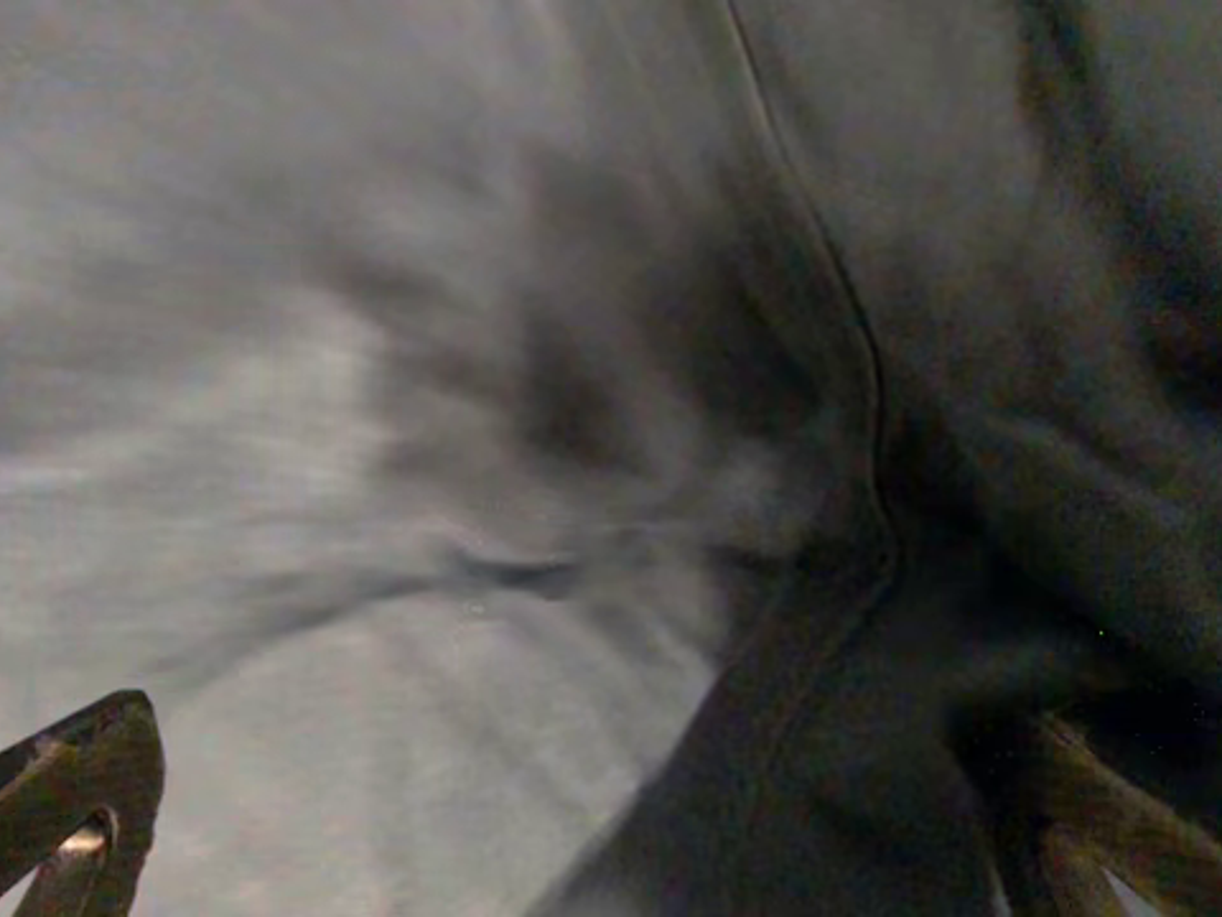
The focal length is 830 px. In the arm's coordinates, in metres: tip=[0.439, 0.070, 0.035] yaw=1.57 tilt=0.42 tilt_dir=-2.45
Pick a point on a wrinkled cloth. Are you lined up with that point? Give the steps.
Wrinkled cloth: pixel (444, 380)
Where the gripper would land: (637, 627)
Gap right in the picture ≈ -0.035 m
Gap up in the picture ≈ 0.042 m
Picture right, in the arm's axes = (cos(yaw), sin(yaw)) = (cos(1.57), sin(1.57)) = (0.001, 1.000)
Picture up, in the arm's axes = (-sin(yaw), cos(yaw)) = (-1.000, 0.001)
Move = gap right × picture right + gap up × picture up = -0.035 × (0.001, 1.000) + 0.042 × (-1.000, 0.001) = (-0.042, -0.035) m
Goal = tip + move = (0.439, 0.070) + (-0.042, -0.035) = (0.397, 0.035) m
Length of the move = √((-0.042)² + (-0.035)²) = 0.055 m
Lined up (within 0.02 m)? 0.055 ≥ 0.02, so no
